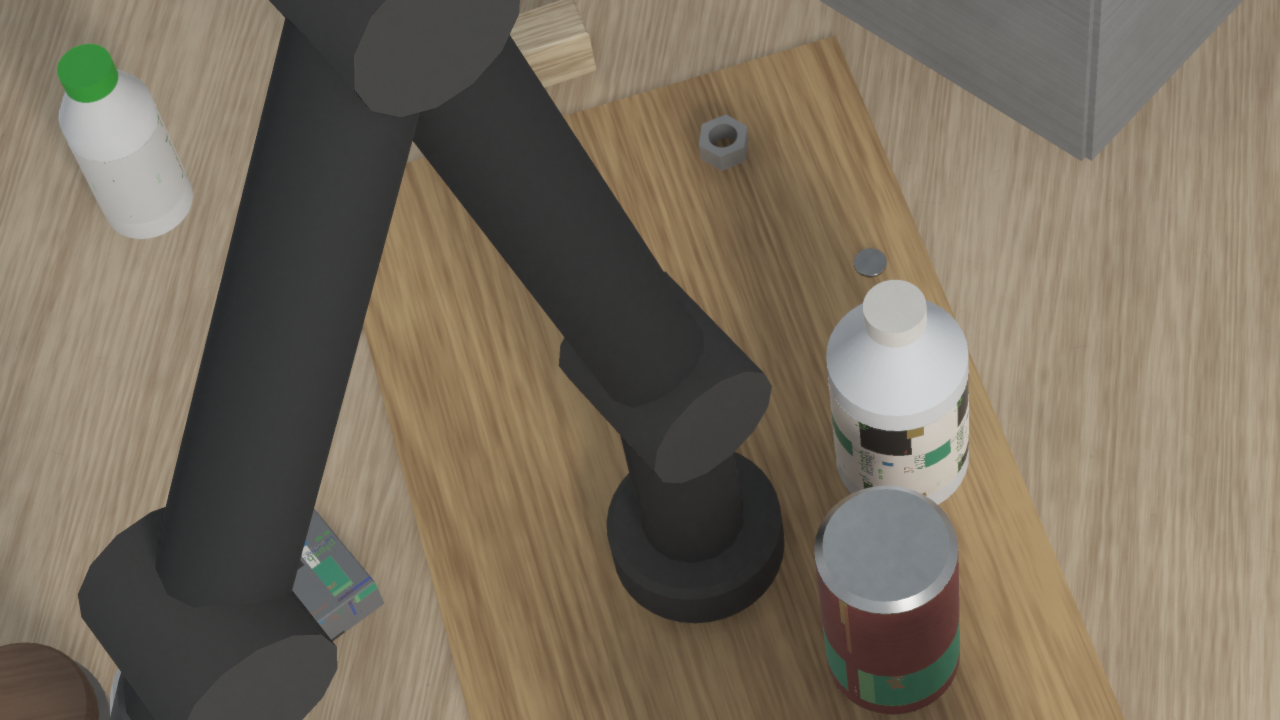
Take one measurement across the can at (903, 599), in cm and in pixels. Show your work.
Physical span ~ 6.4 cm
Endpoints: (820, 601), (958, 599)
Span in the image = sqrt((958 - 820)**2 + (601 - 599)**2) = 138 px
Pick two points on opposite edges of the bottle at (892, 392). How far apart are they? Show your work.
Physical span ~ 6.8 cm
Endpoints: (829, 392), (968, 392)
Span in the image = 968 - 829 = 139 px
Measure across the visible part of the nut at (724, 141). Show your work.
Physical span ~ 3.2 cm
Endpoints: (724, 115), (724, 169)
Span in the image = 169 - 115 = 54 px
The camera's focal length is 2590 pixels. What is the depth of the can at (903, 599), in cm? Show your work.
Distance = focal length * physical span / span in the image = 2590 * 6.4 / 138 = 120.1 cm
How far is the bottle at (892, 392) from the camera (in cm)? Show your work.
Distance = focal length * physical span / span in the image = 2590 * 6.8 / 139 = 126.7 cm
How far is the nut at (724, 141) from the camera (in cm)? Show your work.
Distance = focal length * physical span / span in the image = 2590 * 3.2 / 54 = 153.5 cm
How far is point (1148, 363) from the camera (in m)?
1.367
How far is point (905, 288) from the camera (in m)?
1.234
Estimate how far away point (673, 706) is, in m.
1.293
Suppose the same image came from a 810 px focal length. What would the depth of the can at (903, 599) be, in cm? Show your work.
Distance = focal length * physical span / span in the image = 810 * 6.4 / 138 = 37.6 cm
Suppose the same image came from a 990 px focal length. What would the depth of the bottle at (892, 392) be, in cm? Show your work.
Distance = focal length * physical span / span in the image = 990 * 6.8 / 139 = 48.4 cm
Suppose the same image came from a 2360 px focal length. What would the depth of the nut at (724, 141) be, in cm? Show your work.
Distance = focal length * physical span / span in the image = 2360 * 3.2 / 54 = 139.9 cm
